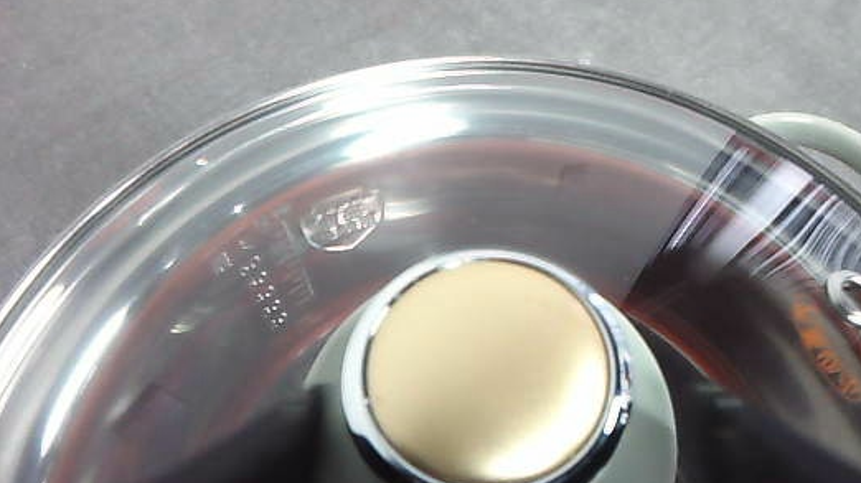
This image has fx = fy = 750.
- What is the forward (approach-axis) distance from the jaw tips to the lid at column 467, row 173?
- 10 cm
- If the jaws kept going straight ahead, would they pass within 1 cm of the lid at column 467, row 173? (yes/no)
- no
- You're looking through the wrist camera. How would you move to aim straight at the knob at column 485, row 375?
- 0 cm left and 1 cm up
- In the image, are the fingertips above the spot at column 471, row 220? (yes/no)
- no
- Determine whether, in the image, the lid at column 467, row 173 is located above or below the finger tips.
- above
